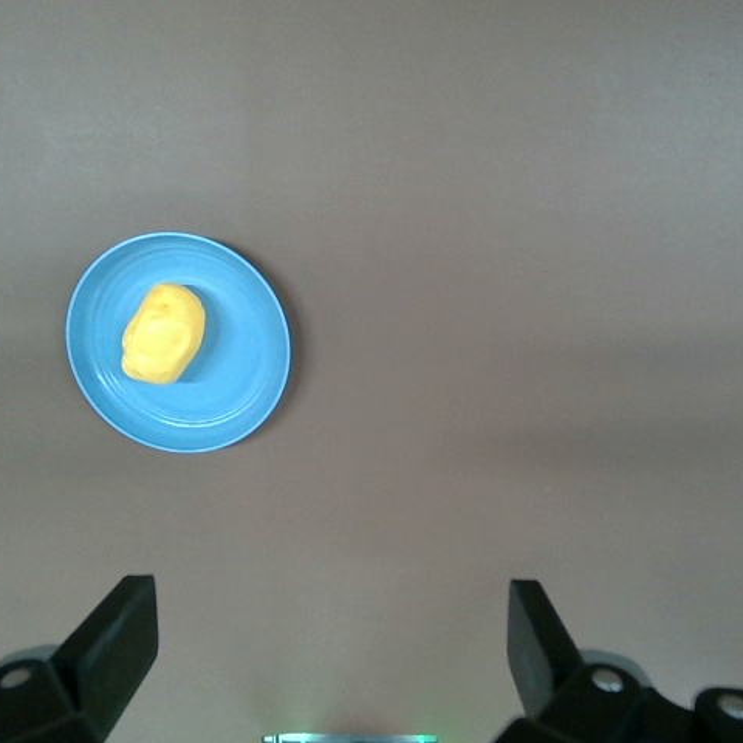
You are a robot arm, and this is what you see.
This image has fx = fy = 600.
How far apart sideways are the gripper tips and the plate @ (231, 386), and in what direction? In centimetres, please. 12 centimetres to the left
In gripper-forward terms, how far away is the plate from the tips? In centimetres, please. 39 centimetres
